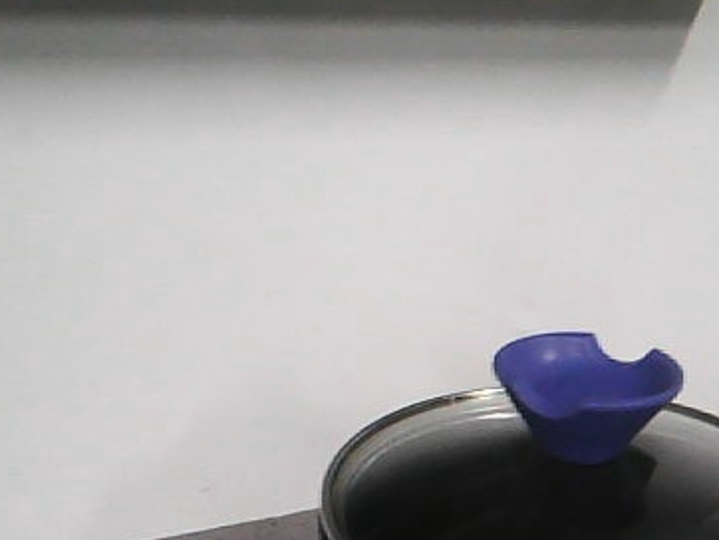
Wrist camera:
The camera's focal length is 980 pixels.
Input: will need to grip the dark blue knob, how wide is it
Use inches.
Output: About 2.0in
Input: distance camera the dark blue knob
Use inches.
Output: About 11.2in
